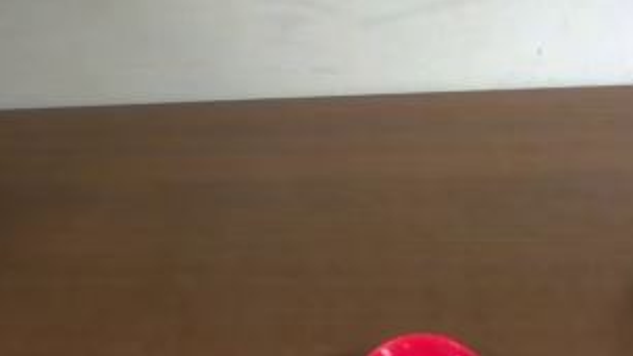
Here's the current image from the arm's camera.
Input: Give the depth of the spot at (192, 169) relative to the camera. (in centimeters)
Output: That's 52.4 cm.
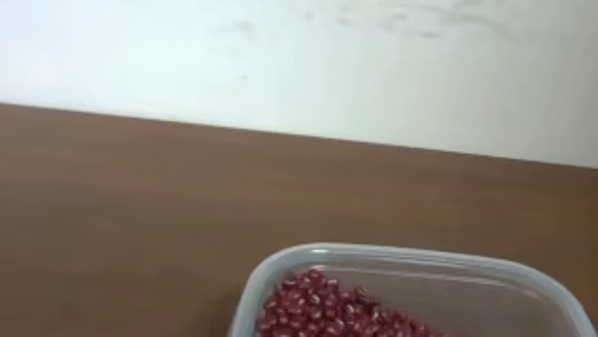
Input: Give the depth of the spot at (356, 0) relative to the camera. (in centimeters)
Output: That's 57.8 cm.
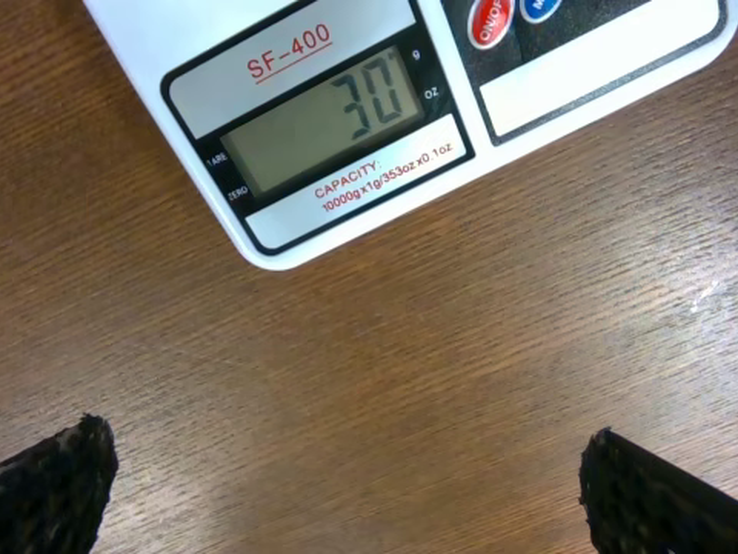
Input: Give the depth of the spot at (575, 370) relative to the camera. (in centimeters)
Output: That's 18.5 cm.
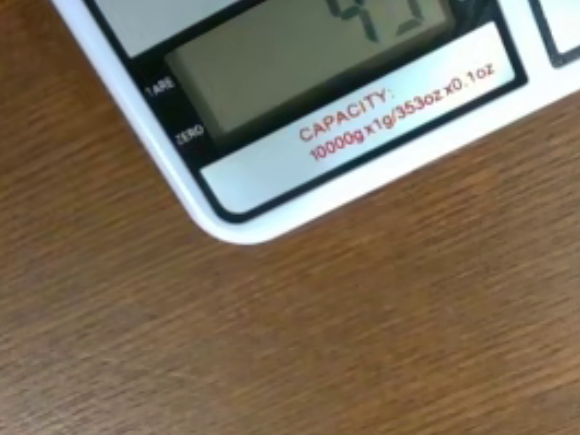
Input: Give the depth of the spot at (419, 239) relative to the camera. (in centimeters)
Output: That's 16.5 cm.
